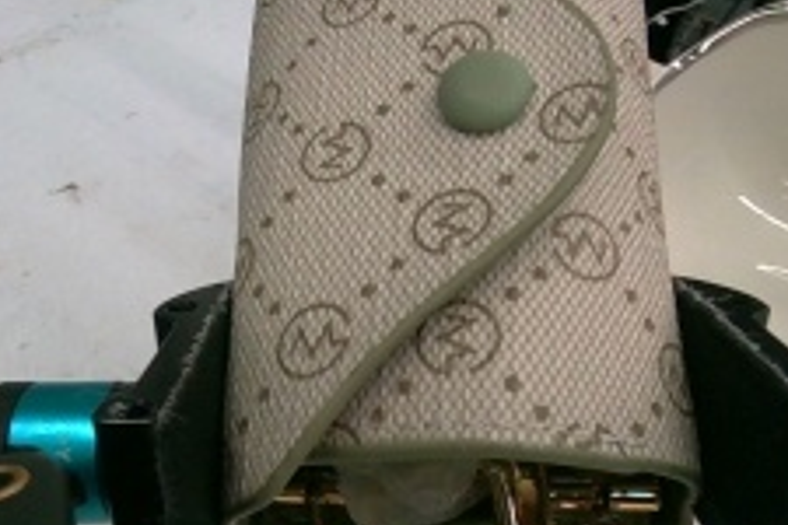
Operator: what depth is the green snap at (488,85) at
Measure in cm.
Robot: roughly 8.7 centimeters
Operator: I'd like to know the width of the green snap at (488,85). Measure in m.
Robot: roughly 0.011 meters
